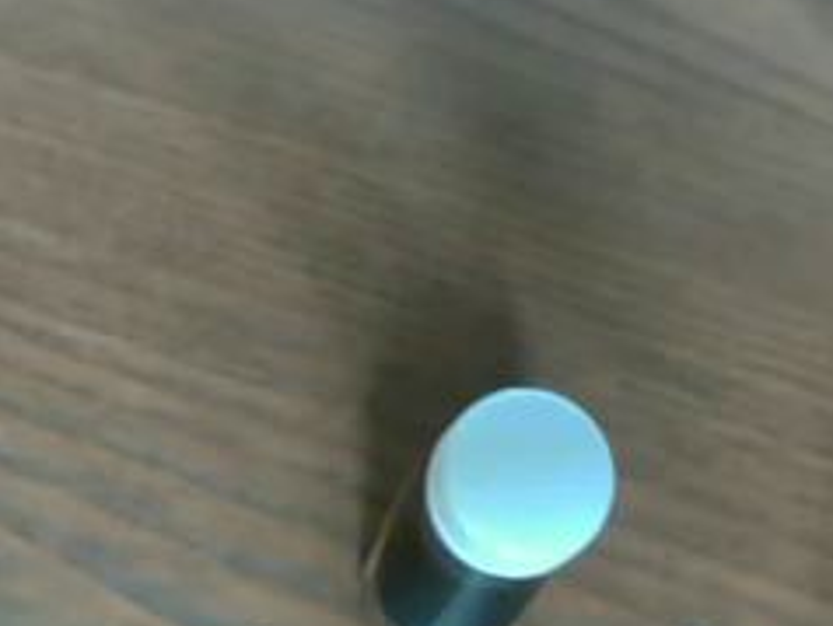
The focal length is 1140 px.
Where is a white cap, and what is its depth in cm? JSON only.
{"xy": [523, 456], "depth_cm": 18.8}
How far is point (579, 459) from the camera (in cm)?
18.8
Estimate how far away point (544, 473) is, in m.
0.19
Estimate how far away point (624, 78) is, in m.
0.35
